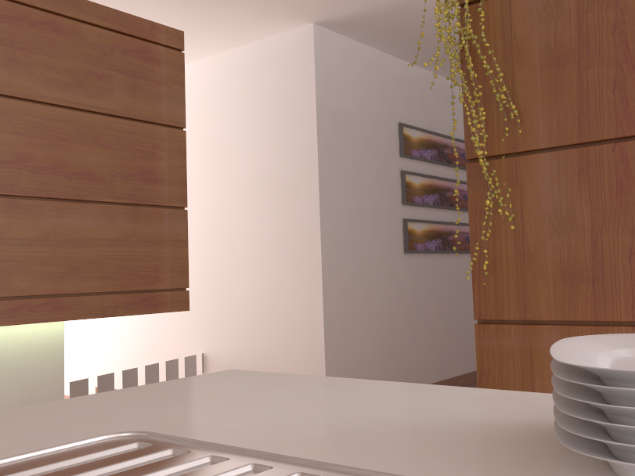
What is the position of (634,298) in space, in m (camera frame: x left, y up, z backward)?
(-0.68, -0.13, -1.47)

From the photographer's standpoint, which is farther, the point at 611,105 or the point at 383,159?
the point at 383,159

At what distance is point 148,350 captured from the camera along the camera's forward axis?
525cm

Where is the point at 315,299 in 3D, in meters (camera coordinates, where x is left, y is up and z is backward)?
(0.01, -0.37, -4.25)

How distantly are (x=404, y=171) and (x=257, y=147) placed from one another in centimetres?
111

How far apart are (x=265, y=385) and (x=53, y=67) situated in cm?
204

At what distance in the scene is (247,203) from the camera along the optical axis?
4627 millimetres

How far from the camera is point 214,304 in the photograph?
481cm

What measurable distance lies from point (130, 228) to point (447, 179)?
10.9 ft

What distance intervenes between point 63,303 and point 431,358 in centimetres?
325

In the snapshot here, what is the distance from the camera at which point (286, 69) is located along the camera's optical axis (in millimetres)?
4432

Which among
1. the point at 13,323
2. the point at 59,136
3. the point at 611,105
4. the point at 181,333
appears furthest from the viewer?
the point at 181,333

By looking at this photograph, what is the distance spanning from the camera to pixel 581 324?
1.56 m

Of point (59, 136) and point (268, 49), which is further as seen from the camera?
point (268, 49)

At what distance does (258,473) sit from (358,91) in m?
4.32

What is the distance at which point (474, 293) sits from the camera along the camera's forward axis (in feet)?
5.61

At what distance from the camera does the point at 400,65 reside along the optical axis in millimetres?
5080

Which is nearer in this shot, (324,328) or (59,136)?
(59,136)

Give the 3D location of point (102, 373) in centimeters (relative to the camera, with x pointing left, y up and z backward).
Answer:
(171, -108, -561)

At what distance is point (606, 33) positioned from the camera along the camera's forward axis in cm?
152

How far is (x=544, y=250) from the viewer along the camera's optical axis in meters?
1.60

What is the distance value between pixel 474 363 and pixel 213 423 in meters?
5.31

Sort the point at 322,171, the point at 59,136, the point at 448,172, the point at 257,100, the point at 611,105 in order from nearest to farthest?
the point at 611,105 → the point at 59,136 → the point at 322,171 → the point at 257,100 → the point at 448,172
